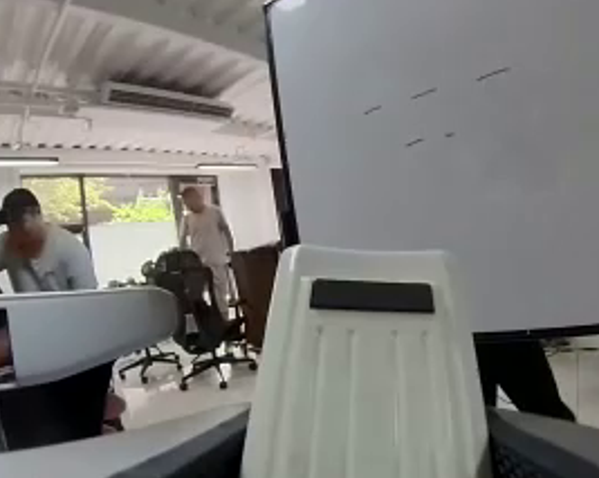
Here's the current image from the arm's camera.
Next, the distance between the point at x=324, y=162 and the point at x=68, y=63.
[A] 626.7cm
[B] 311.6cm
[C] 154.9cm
[B]
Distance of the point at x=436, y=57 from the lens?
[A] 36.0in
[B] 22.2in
[B]
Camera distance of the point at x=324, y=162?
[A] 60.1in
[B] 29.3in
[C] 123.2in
[B]
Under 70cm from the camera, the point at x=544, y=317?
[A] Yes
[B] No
[A]
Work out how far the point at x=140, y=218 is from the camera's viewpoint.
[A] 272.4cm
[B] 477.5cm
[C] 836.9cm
[B]
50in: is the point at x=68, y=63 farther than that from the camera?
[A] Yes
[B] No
[A]
